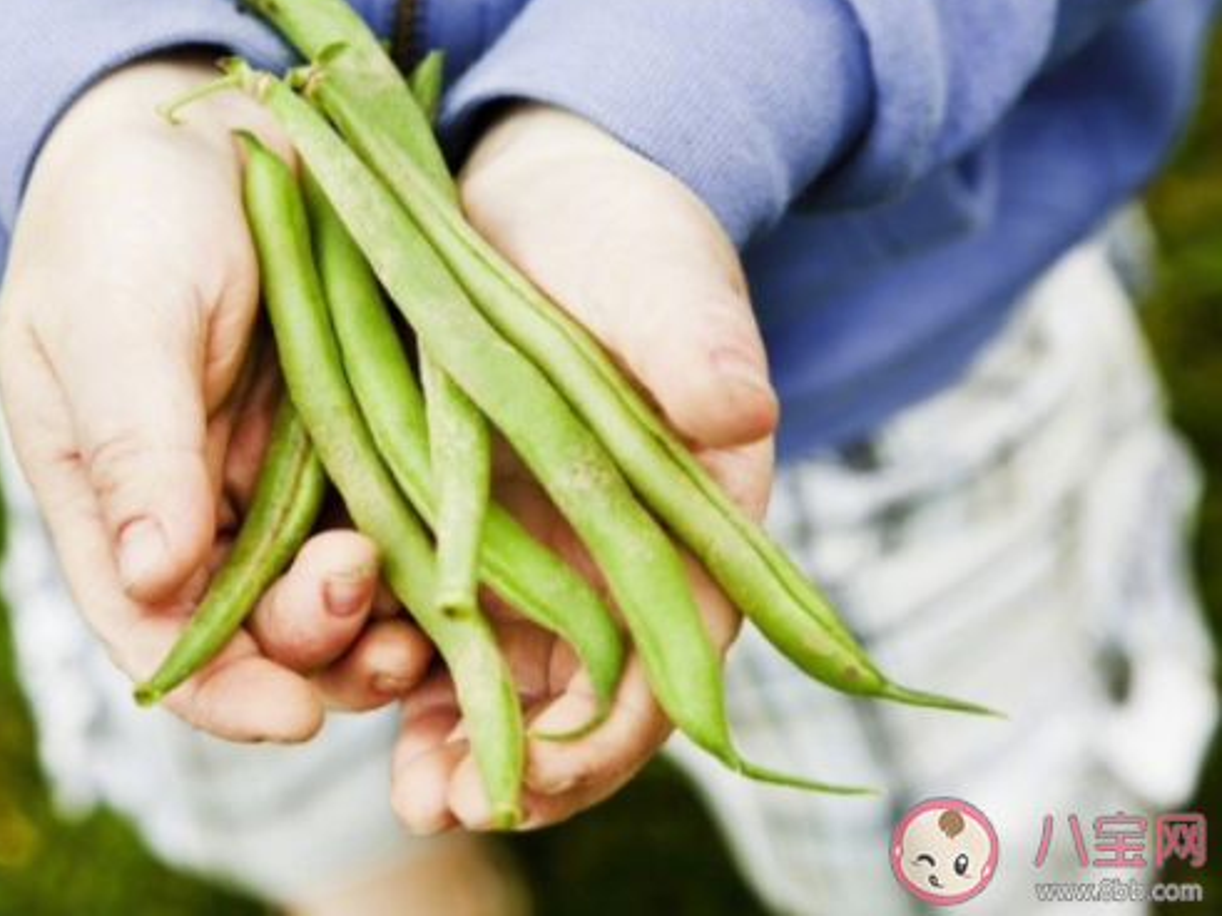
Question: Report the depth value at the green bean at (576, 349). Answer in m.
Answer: 0.396

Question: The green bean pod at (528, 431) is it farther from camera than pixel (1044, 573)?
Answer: no

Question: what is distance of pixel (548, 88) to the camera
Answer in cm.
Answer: 42.6

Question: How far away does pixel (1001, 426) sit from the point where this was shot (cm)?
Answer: 56.8

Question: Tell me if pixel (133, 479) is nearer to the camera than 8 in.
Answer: no

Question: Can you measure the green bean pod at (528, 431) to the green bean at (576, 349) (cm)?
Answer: 1.3

